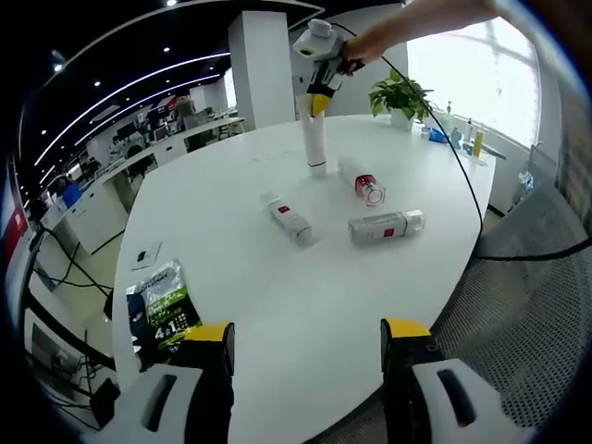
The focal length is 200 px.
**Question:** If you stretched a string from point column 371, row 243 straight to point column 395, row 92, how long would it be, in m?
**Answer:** It's about 1.009 m.

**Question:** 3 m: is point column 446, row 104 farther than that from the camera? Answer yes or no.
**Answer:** no

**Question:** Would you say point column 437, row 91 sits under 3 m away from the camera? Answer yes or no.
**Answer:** yes

